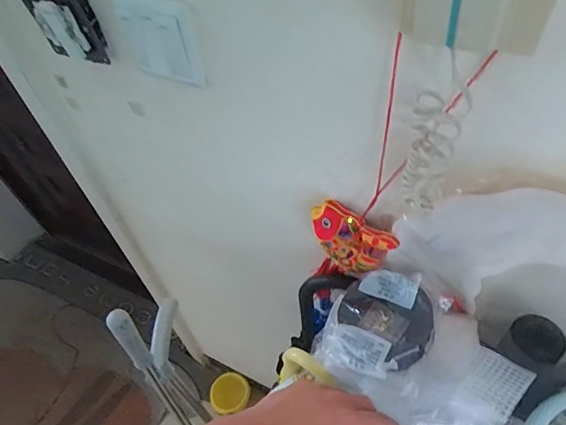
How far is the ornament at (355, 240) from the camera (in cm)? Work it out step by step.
Endpoints: (311, 213), (384, 258)
Real span ≈ 9.5 cm
Span in pixels = √((384 − 311)² + (258 − 213)²) = 86 px
Focal length ≈ 440 px
Depth = focal length × real span ÷ span in pixels = 440 × 9.5 ÷ 86 = 48.6 cm
